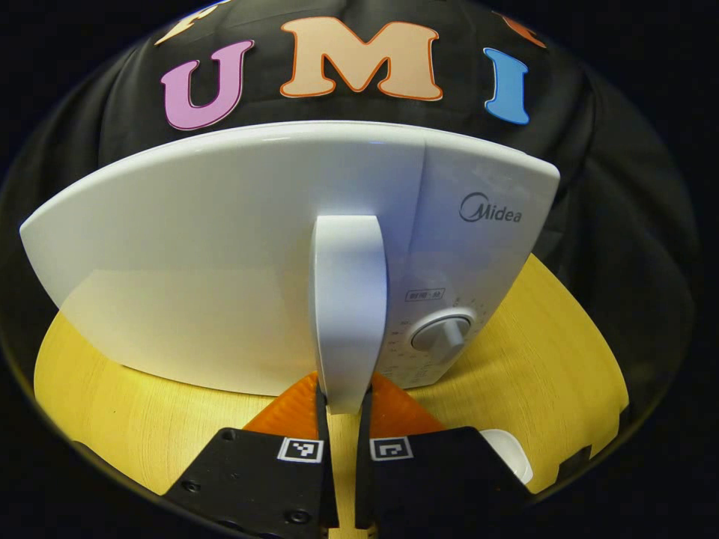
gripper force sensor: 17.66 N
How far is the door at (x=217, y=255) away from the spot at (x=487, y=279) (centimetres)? 11.6
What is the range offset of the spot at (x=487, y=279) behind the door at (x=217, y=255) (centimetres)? 2.3
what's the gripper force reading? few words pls 17.66 N
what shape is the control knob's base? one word Round
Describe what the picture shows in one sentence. A gripper with orange fingers is at the handle of a white Midea microwave on a yellow wooden surface, with colorful letters on a black cloth behind it.
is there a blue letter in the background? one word Yes
